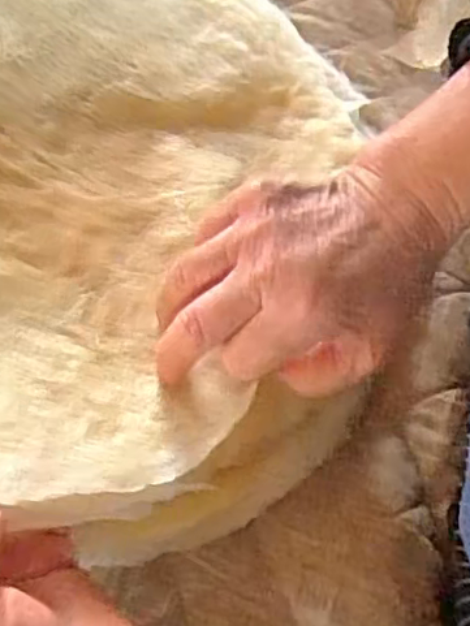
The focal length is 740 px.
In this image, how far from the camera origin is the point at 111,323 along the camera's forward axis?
36.4cm

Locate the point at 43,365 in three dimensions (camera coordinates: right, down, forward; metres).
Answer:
(-0.089, 0.024, 0.341)

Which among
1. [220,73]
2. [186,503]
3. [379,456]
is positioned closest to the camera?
[186,503]

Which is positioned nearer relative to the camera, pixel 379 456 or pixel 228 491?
pixel 228 491

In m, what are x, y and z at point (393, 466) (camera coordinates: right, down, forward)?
(0.075, 0.072, 0.390)

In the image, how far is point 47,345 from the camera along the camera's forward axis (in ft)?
1.140

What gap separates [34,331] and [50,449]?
0.061 meters

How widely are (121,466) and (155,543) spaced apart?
0.139 feet

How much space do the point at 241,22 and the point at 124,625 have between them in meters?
0.334

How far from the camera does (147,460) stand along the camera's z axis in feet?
1.075

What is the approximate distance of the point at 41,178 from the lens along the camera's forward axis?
0.387 meters

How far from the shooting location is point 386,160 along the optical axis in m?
0.332

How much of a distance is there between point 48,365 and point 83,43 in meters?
0.201

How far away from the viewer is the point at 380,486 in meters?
0.384

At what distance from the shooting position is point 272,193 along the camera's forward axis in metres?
0.324

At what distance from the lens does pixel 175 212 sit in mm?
399

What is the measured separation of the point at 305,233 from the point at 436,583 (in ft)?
0.590

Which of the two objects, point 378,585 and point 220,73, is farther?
point 220,73

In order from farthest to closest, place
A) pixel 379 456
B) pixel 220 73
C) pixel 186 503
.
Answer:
pixel 220 73 > pixel 379 456 > pixel 186 503

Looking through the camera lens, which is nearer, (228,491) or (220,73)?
(228,491)

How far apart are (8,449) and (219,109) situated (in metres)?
0.231

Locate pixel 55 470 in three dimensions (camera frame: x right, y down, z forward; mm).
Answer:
(-76, 64, 312)

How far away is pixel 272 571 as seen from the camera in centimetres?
36.9
